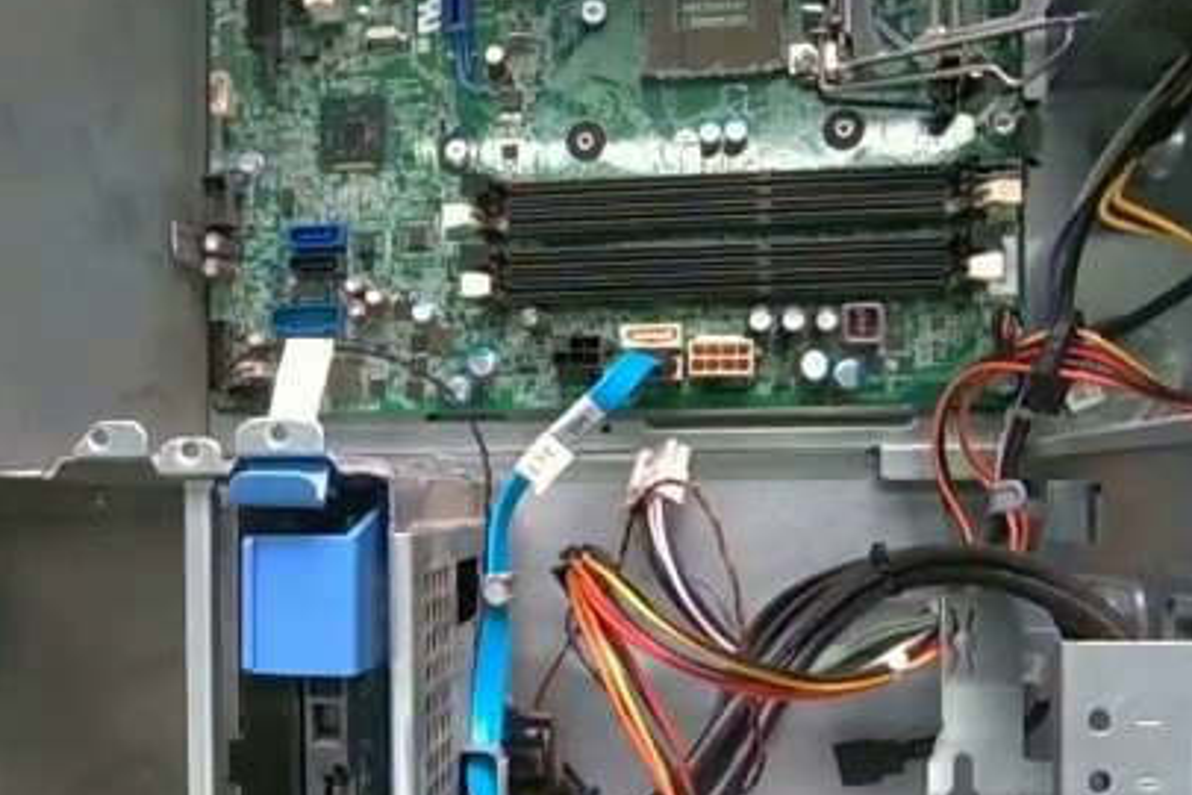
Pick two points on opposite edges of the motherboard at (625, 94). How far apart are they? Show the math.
True size ≈ 24.3 cm
Opposite edges: (210, 94), (1031, 94)
Size in the image = 1031 - 210 = 821 px
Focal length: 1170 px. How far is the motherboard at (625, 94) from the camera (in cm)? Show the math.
Distance = focal length × true size / size in the image = 1170 × 24.3 / 821 = 34.6 cm
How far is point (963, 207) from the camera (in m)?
0.323
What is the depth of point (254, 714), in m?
0.222
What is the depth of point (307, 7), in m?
0.352
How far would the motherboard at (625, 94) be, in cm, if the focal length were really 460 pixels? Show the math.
Distance = focal length × true size / size in the image = 460 × 24.3 / 821 = 13.6 cm
